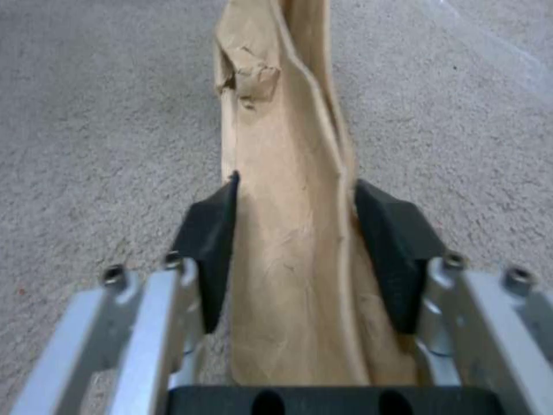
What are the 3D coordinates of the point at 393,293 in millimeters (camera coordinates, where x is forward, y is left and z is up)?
(93, -38, -21)

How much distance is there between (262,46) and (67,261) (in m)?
0.136

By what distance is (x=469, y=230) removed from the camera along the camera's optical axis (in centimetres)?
16.1

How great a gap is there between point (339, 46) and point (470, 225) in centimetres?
15.0

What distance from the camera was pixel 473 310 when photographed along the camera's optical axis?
0.066 meters

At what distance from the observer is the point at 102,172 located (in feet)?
0.571

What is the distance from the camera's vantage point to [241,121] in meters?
0.165

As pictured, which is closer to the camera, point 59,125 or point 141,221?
point 141,221

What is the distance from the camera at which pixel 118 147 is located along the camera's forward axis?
183mm

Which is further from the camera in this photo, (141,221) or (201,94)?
(201,94)

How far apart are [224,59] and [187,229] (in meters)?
0.106

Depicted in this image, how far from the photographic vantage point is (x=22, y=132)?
0.613ft

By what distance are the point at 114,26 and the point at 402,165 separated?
25.2 cm

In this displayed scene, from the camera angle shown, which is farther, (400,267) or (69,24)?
(69,24)

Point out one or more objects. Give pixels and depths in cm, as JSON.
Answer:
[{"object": "paper bag", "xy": [276, 115], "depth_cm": 16.3}]

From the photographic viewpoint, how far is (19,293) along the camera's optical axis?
137 mm

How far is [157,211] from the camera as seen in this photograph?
162 mm

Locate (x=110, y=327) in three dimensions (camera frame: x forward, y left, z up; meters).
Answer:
(0.073, 0.043, -0.023)
